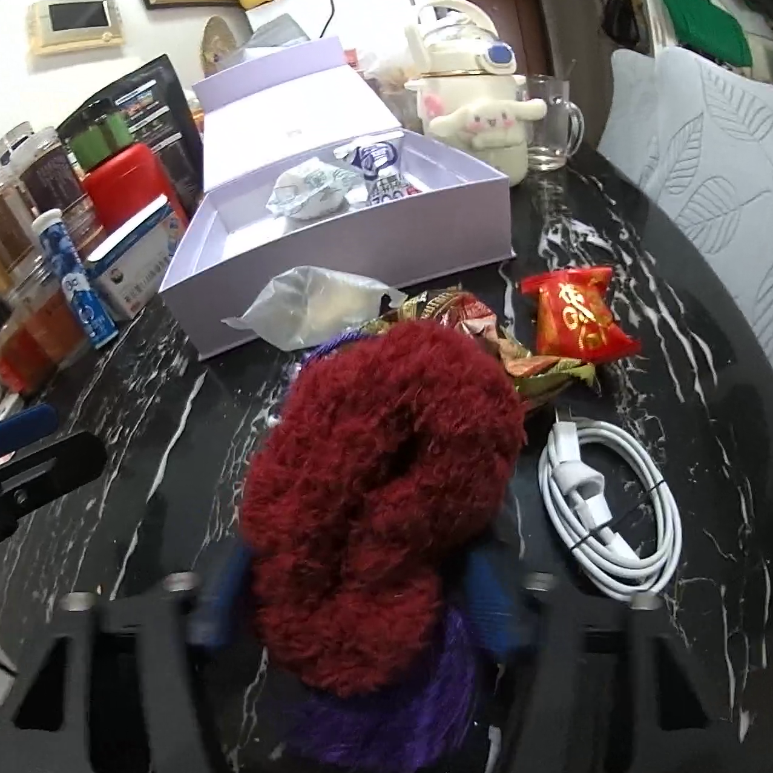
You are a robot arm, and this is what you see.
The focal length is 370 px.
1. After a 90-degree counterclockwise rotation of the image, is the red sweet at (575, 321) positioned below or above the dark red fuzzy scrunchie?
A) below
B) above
B
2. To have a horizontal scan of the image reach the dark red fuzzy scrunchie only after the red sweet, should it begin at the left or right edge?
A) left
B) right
B
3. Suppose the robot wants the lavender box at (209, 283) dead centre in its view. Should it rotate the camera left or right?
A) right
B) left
B
